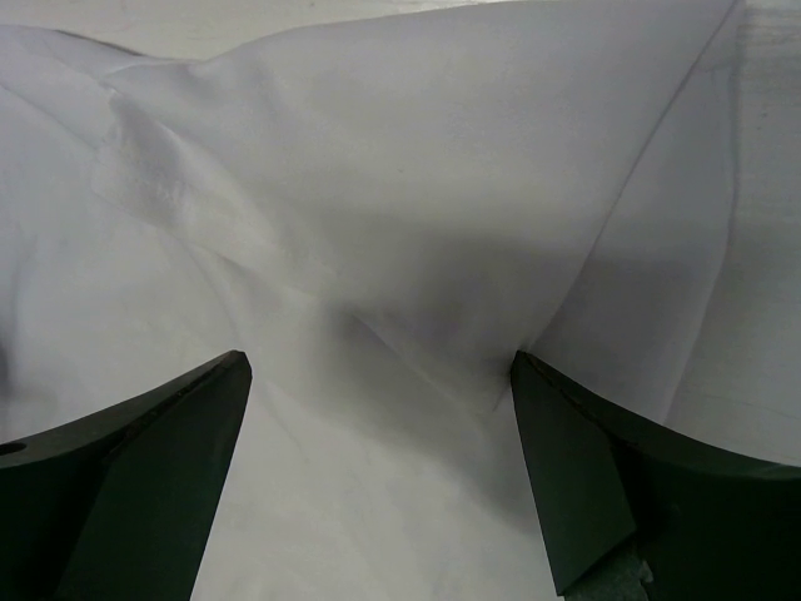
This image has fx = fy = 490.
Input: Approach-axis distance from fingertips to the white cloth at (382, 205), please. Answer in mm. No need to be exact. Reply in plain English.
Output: About 46 millimeters, forward only.
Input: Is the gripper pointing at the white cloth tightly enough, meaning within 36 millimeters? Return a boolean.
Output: true
